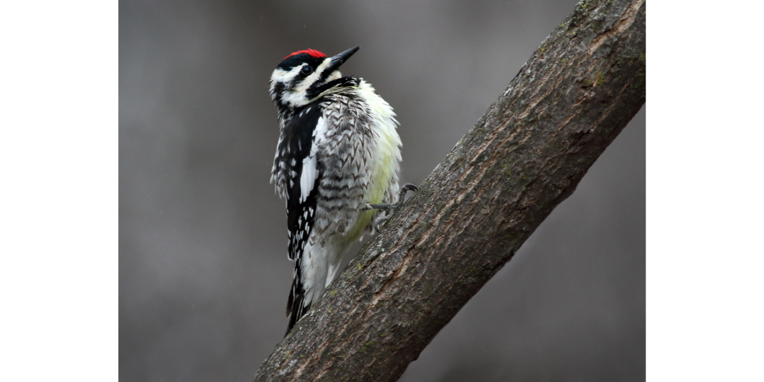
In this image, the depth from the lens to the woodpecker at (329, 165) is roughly 36.3 centimetres.
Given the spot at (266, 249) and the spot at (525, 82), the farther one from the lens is the spot at (266, 249).
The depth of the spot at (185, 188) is 39.0 centimetres.
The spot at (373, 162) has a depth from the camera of 36.3 centimetres.
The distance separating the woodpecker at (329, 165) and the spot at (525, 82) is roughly 13.5 centimetres.
